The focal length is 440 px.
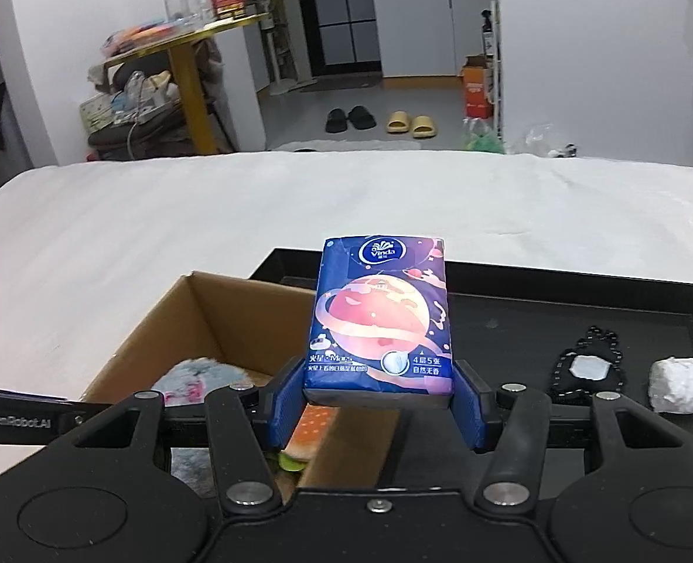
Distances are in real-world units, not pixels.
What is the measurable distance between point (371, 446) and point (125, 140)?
4.984ft

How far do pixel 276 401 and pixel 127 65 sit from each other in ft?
6.20

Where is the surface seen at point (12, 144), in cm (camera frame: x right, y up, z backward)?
(-159.0, 60.8, -153.6)

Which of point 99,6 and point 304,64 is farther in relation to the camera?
point 304,64

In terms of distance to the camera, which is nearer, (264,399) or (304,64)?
(264,399)

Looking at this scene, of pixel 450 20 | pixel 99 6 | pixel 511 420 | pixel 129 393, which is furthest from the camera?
pixel 450 20

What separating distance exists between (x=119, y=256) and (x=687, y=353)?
675 millimetres

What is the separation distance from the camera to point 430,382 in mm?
122

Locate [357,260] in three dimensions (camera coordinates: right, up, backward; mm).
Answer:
(4, 7, -153)

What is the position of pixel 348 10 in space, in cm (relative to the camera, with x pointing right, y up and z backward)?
(-1.9, 199.2, -278.7)

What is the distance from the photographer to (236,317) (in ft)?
1.01

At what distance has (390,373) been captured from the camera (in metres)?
0.12

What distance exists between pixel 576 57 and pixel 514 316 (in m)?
1.31

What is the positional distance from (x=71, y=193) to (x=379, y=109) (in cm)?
184.3

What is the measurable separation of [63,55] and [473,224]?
1706mm

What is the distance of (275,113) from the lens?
2.58 metres

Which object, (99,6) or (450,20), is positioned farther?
(450,20)

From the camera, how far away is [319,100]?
2655 millimetres

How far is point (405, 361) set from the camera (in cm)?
12.7

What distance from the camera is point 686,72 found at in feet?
3.42

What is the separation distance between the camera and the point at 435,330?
0.13m

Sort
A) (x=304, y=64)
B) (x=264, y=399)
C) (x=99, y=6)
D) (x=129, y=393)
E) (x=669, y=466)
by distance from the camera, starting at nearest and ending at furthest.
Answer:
(x=669, y=466) → (x=264, y=399) → (x=129, y=393) → (x=99, y=6) → (x=304, y=64)

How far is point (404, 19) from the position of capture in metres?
2.31
